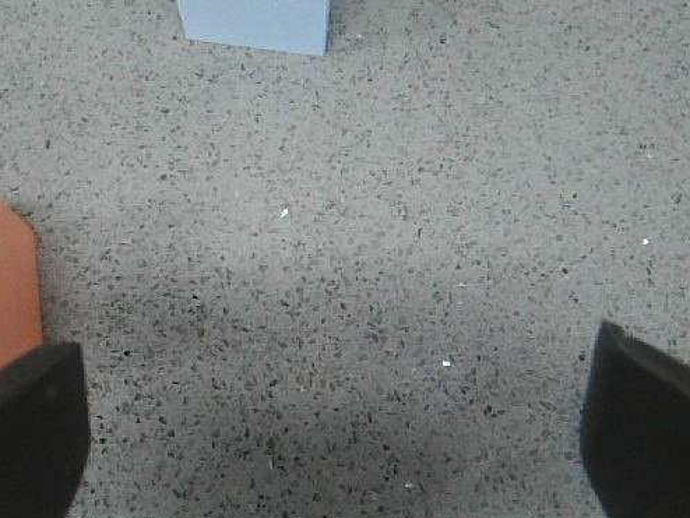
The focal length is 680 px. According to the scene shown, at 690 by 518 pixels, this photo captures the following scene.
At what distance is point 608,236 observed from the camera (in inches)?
10.73

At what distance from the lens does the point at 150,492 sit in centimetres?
23.6

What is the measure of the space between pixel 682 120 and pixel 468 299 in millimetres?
123

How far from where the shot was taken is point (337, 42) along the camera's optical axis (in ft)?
0.964

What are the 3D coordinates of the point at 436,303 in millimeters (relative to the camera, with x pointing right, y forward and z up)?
(35, 261, -17)

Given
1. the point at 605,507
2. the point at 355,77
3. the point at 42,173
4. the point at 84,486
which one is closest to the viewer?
the point at 605,507

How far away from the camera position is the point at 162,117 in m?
0.279

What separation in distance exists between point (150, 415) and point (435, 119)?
0.161 m

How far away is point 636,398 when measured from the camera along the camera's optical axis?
8.9cm

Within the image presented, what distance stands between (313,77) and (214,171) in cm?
5.9

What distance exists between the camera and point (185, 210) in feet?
0.876

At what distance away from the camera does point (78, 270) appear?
0.258m

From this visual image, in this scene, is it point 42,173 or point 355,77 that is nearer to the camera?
point 42,173

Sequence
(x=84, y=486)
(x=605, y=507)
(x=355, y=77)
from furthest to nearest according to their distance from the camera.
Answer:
(x=355, y=77), (x=84, y=486), (x=605, y=507)

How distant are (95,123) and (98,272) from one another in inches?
2.51

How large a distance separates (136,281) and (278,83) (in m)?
0.101

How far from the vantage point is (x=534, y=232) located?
0.271m

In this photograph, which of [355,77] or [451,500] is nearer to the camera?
[451,500]

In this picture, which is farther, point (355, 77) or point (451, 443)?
point (355, 77)

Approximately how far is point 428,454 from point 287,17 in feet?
0.572

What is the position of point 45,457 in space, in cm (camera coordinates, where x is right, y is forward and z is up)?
(-3.7, 8.5, -2.4)

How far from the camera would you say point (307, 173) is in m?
0.274

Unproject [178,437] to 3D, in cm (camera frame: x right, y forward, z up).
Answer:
(-5.8, 24.2, -6.2)
